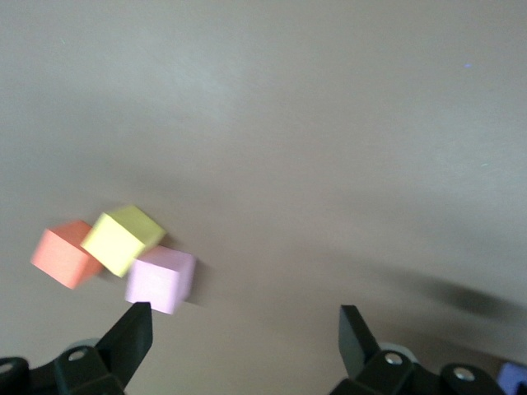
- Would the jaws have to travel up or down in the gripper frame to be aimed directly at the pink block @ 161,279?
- Down.
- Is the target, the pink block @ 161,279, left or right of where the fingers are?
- Left.
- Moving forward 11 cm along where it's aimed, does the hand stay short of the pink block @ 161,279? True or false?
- True.
